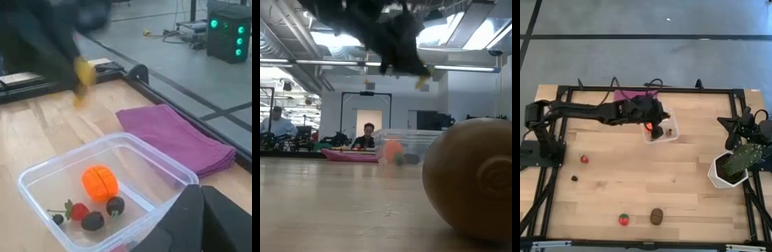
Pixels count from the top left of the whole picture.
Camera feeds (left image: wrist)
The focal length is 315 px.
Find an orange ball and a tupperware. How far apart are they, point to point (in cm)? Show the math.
Orange ball: pixel (99, 182), depth: about 41.0 cm
Tupperware: pixel (106, 210), depth: about 41.7 cm
Offset across the image: about 3.9 cm
Depth offset = 41.7 - 41.0 = 0.7 cm
Straight-line distance = sqrt(offset across the image^2 + depth offset^2) = sqrt(3.9^2 + 0.7^2) = 4.0 cm
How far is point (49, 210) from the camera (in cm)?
40.7
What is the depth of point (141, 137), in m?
0.57
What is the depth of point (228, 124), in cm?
239.0
